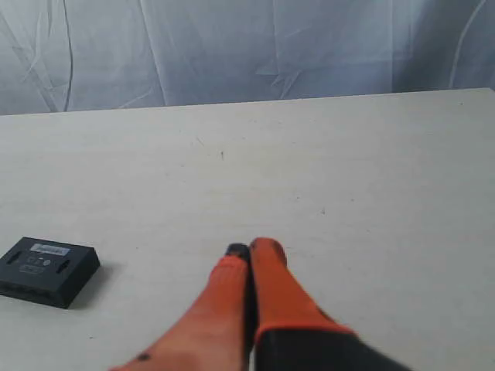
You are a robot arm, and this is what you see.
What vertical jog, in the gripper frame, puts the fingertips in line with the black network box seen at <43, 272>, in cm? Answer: down by 12.5 cm
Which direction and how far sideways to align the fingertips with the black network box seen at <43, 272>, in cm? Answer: left by 17.4 cm
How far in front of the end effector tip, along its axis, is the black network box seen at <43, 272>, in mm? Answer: 180 mm
